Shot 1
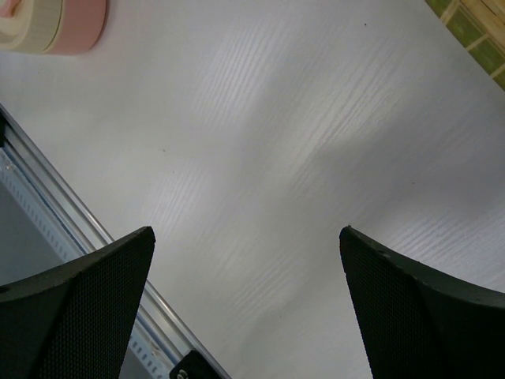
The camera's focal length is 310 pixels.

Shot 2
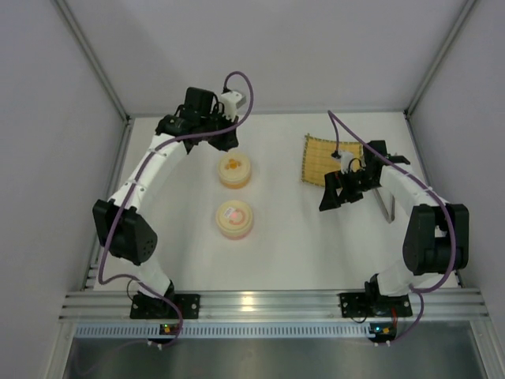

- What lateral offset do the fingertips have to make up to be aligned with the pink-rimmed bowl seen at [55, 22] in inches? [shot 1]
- 6.1 in to the left
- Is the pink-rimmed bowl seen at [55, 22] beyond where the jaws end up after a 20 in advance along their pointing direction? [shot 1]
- no
